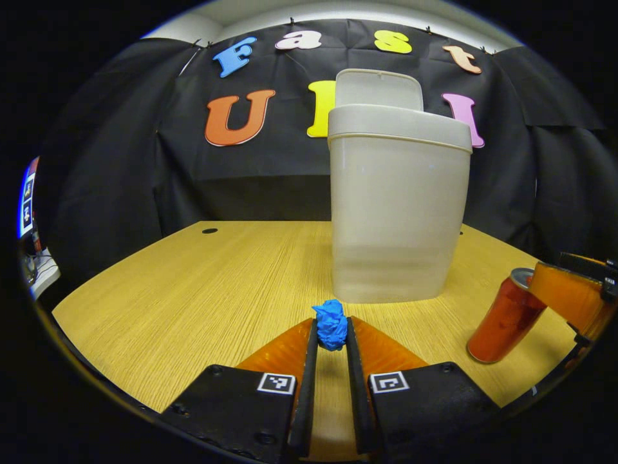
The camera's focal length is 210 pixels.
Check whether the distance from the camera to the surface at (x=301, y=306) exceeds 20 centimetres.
yes
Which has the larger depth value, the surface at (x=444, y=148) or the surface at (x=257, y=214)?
the surface at (x=257, y=214)
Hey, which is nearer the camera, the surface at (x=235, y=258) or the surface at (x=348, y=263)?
the surface at (x=348, y=263)
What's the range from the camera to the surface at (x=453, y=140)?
around 17.3 centimetres
